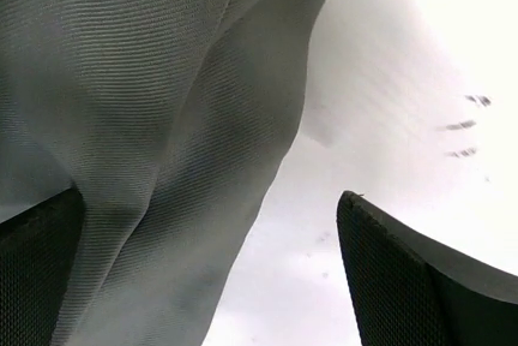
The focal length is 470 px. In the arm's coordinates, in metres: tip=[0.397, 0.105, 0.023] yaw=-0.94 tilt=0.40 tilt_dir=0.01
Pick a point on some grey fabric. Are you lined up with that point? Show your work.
Grey fabric: at (91, 23)
Where the gripper would land: (208, 200)
Offset right in the image ≈ -0.026 m
Offset up in the image ≈ 0.059 m
Image right, in the arm's axes = (cos(yaw), sin(yaw)) = (cos(-0.94), sin(-0.94)) = (0.590, -0.808)
Image up, in the arm's axes = (-sin(yaw), cos(yaw)) = (0.808, 0.590)
Move = offset right * image right + offset up * image up = -0.026 * (0.590, -0.808) + 0.059 * (0.808, 0.590) = (0.032, 0.056) m
Target = tip + move = (0.397, 0.105) + (0.032, 0.056) = (0.429, 0.161) m
Length of the move = sqrt(0.032^2 + 0.056^2) = 0.064 m
Lined up (within 0.02 m)? 0.064 >= 0.02, so no
